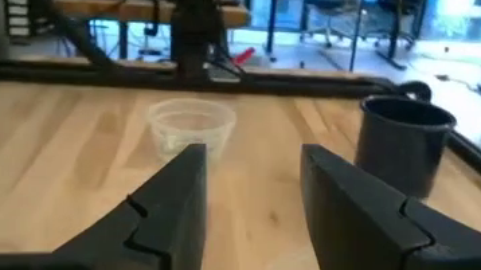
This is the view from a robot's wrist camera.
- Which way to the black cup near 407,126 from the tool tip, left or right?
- The black cup near 407,126? right.
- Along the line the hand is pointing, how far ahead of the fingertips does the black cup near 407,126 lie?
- 30.4 cm forward.
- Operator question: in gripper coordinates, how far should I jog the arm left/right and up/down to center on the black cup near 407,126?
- The gripper should go 17.5 cm right and 13.0 cm down.
